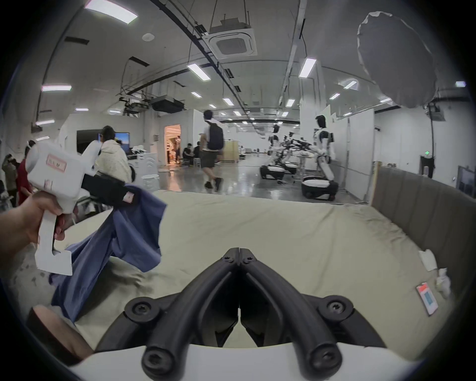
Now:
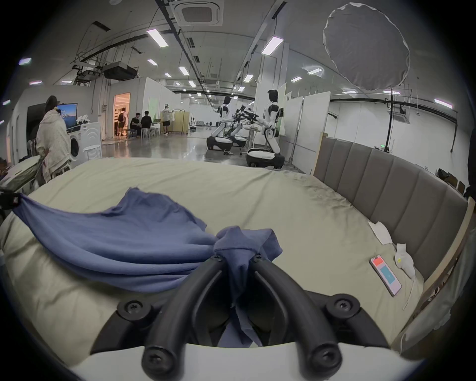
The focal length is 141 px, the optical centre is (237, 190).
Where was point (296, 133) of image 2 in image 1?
[346, 156]
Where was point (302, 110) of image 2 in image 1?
[350, 131]
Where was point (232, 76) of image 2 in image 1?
[274, 102]
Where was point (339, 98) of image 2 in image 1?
[378, 110]
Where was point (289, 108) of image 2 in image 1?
[337, 130]
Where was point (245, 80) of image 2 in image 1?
[287, 105]
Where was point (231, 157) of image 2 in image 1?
[285, 186]
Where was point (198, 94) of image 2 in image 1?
[244, 122]
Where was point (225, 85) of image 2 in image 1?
[269, 112]
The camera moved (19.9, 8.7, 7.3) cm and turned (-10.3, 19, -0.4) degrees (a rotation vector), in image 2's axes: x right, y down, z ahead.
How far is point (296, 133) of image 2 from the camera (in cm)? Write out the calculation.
Match in image 1: (346, 156)
Lens distortion: too large to triangulate
Depth ~ 311.7 cm
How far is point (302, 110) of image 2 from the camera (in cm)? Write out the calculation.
Match in image 1: (350, 131)
Lens distortion: too large to triangulate
Depth ~ 278.0 cm
